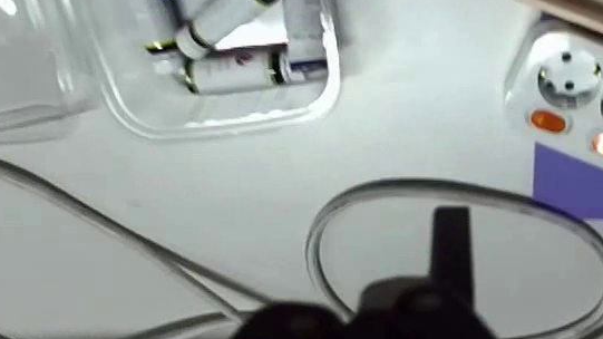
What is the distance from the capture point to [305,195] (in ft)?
1.941

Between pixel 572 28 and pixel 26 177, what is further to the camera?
pixel 26 177

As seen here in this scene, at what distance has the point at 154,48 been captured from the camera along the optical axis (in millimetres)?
553

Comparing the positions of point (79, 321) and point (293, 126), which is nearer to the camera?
point (293, 126)

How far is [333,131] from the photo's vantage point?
0.566 meters

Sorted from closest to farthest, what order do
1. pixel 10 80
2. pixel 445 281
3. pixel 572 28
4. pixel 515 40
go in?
pixel 445 281
pixel 572 28
pixel 515 40
pixel 10 80

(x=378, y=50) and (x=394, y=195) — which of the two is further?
(x=394, y=195)

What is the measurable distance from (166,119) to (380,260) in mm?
179

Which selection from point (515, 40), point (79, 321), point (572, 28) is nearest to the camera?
point (572, 28)

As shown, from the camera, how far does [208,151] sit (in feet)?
1.948

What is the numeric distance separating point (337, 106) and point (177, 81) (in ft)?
0.347

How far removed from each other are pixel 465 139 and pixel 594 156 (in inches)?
3.58

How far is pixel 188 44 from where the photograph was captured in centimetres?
54.2

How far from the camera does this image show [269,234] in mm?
611

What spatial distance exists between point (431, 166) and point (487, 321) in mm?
132

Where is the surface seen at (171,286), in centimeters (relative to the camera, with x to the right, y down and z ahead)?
(-9.5, 8.8, 64.7)

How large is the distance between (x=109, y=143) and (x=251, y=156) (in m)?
0.100

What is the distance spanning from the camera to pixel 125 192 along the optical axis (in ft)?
2.041

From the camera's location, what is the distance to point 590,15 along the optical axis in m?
0.478

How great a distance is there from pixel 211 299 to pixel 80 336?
0.117m

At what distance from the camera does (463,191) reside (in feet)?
1.845

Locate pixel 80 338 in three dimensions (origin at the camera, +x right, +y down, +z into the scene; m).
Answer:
(-0.168, 0.132, 0.686)

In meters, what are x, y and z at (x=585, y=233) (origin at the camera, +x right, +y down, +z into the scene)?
(0.199, 0.045, 0.551)
